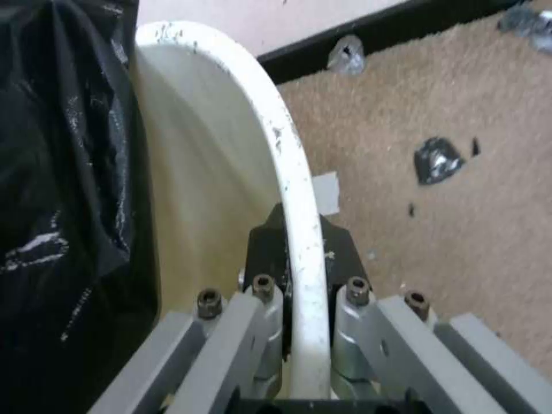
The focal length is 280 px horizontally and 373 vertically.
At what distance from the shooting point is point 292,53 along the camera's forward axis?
19.04 inches

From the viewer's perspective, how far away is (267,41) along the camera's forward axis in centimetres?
47.1

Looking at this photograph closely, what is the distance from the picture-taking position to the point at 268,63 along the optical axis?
49.2 centimetres
